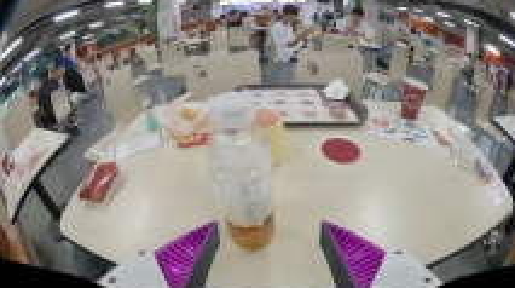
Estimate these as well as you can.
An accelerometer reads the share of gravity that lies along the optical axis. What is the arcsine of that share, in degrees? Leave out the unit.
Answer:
35
